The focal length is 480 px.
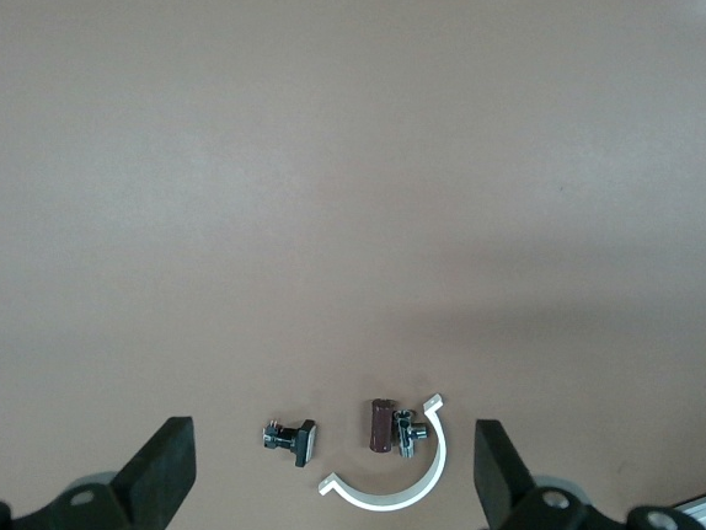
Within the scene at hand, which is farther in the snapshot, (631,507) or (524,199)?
(631,507)

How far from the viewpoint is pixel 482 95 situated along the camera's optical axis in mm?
576

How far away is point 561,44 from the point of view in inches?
22.39

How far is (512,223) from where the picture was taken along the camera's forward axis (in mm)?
593

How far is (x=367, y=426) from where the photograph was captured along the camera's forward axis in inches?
24.60

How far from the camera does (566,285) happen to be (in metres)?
0.601

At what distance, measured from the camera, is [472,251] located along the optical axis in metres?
0.598

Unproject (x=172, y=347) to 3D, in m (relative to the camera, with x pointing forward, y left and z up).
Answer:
(0.616, 0.231, -0.106)

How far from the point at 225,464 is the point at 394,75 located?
0.543m

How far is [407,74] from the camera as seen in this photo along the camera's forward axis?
1.886 ft

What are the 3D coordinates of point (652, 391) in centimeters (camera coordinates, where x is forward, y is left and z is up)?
(61.6, -39.7, -16.8)

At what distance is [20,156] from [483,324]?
2.012 feet

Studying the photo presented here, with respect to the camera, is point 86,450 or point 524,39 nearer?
point 524,39

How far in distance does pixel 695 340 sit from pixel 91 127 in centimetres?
81.3

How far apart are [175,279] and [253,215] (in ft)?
0.424

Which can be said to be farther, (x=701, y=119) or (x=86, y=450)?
(x=86, y=450)

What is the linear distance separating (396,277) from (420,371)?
0.419ft

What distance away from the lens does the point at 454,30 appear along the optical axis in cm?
56.8

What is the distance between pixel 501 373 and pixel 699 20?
1.625 feet

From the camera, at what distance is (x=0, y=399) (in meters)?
0.625

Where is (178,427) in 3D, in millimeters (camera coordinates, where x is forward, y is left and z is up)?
(144, 52, -49)
